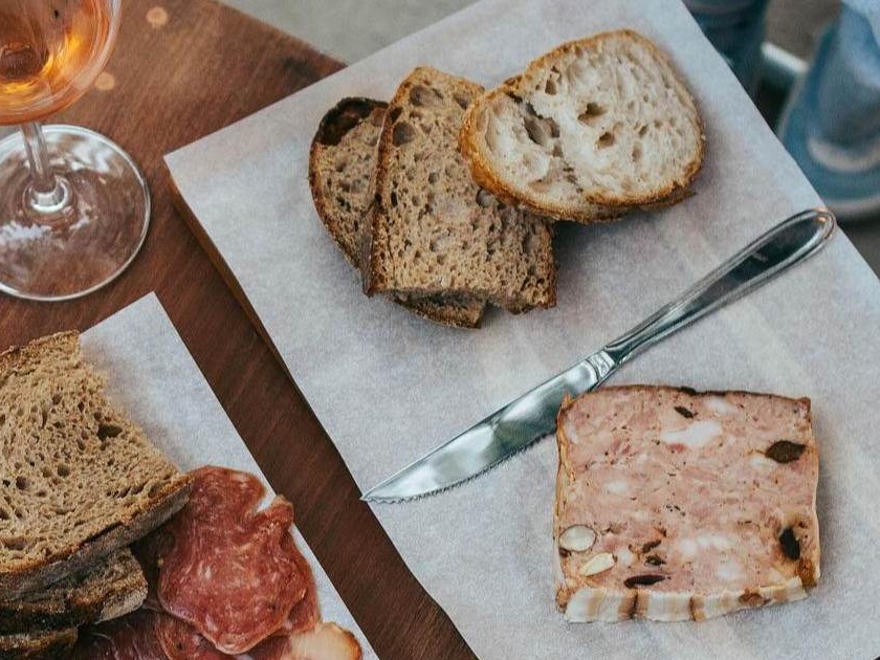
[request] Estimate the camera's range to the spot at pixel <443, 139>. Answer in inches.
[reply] About 32.0in
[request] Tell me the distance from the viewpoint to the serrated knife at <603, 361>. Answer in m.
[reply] About 0.810m
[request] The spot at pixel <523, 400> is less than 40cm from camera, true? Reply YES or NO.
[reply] NO
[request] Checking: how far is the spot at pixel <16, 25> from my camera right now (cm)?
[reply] About 71.9cm
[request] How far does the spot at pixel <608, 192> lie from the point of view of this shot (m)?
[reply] About 0.806m
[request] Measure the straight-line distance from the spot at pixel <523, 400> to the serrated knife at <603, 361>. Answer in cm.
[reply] About 3.7cm
